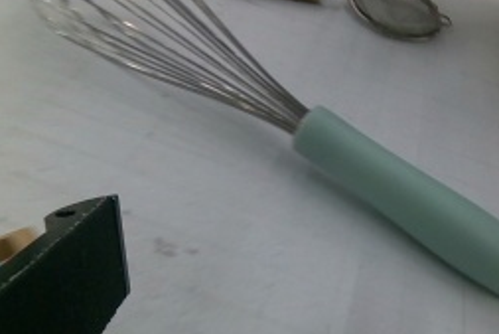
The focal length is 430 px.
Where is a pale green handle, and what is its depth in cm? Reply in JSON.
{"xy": [470, 238], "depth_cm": 16.1}
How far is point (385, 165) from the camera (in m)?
0.170
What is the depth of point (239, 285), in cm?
15.1
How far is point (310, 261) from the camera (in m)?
0.163
